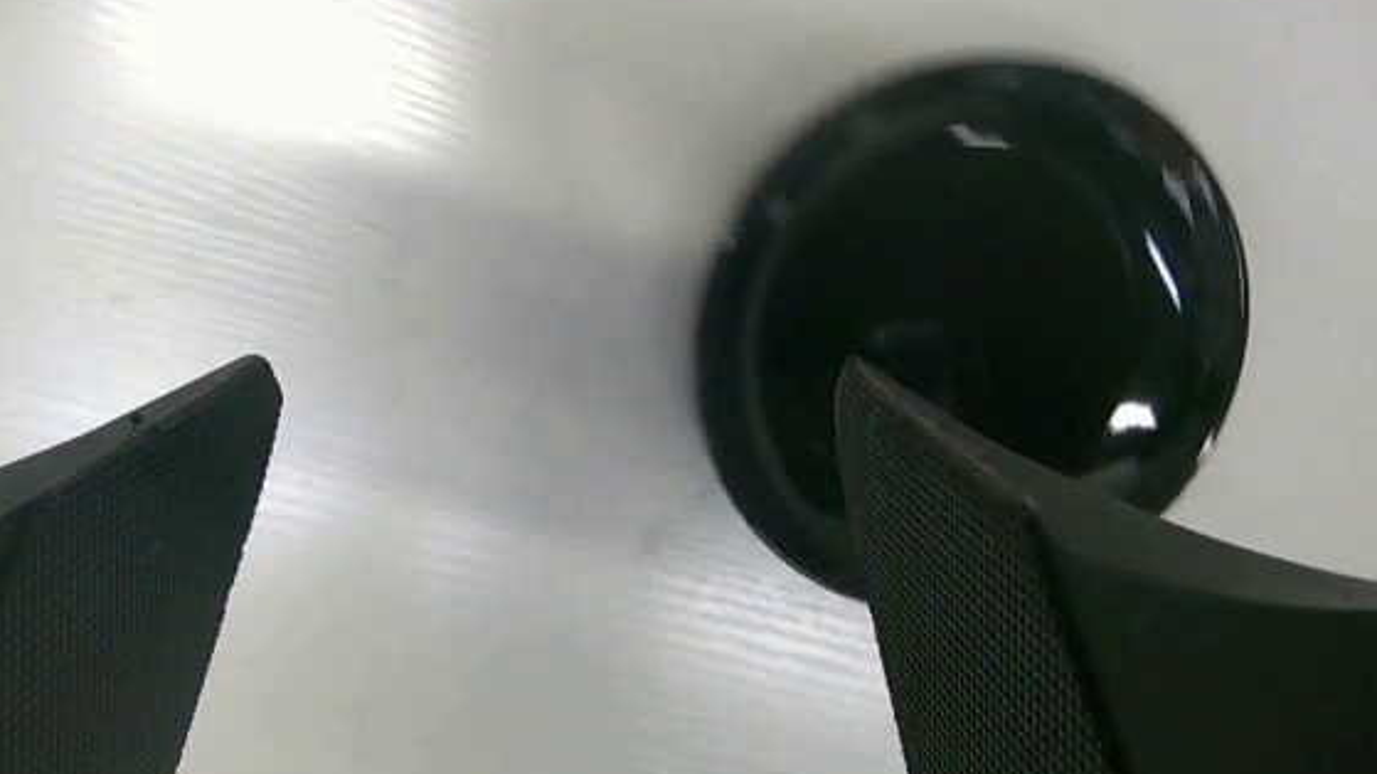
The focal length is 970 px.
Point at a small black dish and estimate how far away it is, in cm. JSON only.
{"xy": [991, 228], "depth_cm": 25.0}
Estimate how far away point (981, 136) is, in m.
0.241
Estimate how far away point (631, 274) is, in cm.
25.5
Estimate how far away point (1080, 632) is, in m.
0.072
